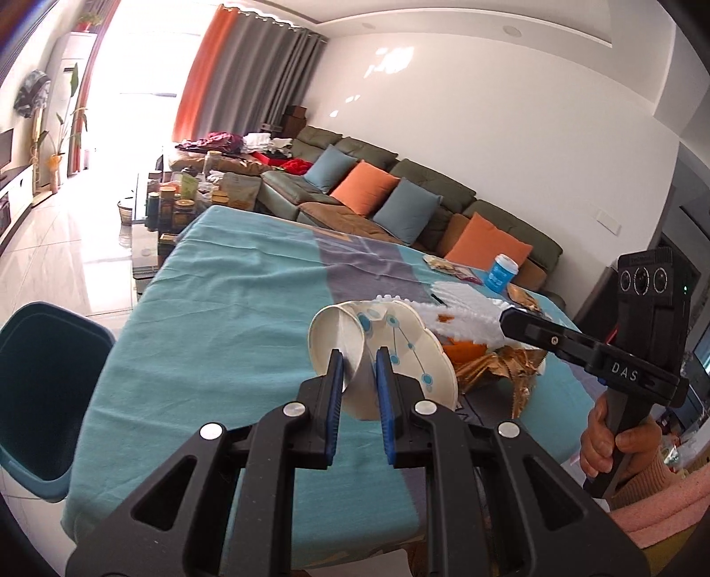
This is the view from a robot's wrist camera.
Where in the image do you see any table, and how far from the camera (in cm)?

213,284, 23.0 centimeters

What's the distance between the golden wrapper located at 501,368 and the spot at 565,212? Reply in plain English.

Roughly 175.6 centimeters in a straight line.

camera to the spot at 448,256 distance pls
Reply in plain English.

It's about 152.1 centimeters away.

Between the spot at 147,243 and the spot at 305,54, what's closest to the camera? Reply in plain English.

The spot at 147,243.

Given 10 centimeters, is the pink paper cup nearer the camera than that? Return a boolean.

I can't see the pink paper cup here.

